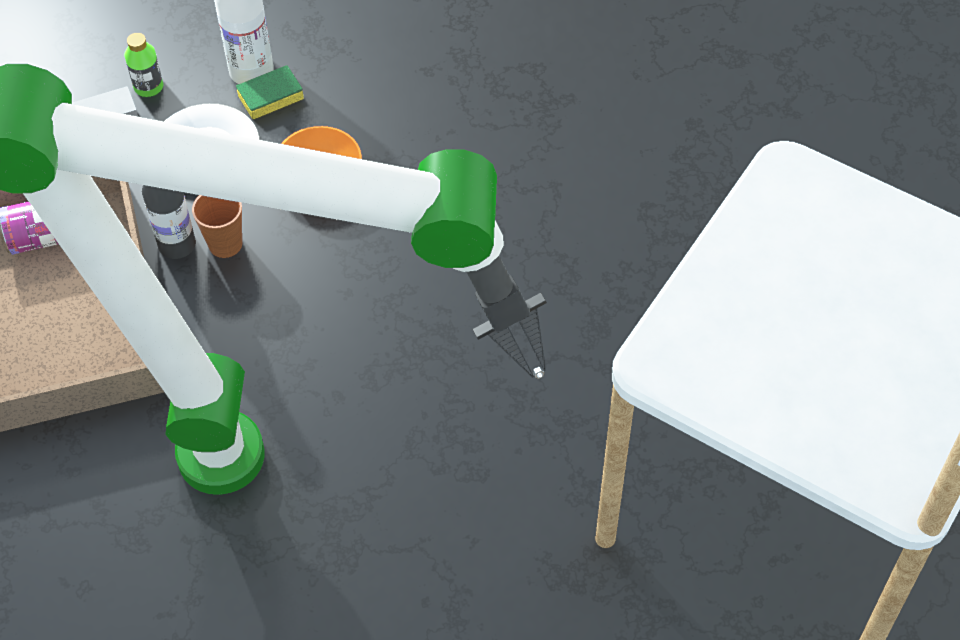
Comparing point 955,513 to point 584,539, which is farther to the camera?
point 584,539

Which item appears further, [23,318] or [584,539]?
[23,318]

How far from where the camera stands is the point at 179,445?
221.9 cm

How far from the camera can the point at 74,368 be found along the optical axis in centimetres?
243.3

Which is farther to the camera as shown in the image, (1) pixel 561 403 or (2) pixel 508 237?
(2) pixel 508 237

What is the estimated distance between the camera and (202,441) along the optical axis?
2207 mm

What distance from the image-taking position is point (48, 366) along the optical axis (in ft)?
7.990

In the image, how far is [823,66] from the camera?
2.755m

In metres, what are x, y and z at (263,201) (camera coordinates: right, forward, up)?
(-0.242, 1.815, 0.132)

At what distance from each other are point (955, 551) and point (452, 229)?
90.9cm

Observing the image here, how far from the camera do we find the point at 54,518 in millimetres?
2299

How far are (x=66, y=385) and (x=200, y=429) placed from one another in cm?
27.2

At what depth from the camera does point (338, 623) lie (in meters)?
2.208

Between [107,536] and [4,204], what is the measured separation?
1.993 feet

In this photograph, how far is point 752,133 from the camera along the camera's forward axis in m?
2.676

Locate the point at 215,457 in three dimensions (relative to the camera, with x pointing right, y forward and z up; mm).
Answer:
(-370, 2277, -192)

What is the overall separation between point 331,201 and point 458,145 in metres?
0.867
